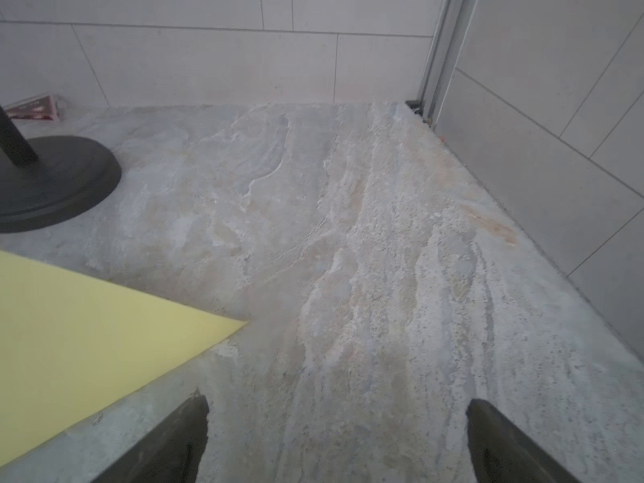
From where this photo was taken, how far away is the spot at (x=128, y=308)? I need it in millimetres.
163

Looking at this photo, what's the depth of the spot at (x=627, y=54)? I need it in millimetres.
201

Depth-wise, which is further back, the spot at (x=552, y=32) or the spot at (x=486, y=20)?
spot at (x=486, y=20)

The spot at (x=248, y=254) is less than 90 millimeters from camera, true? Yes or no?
no

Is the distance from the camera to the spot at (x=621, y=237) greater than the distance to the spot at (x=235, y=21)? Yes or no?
no

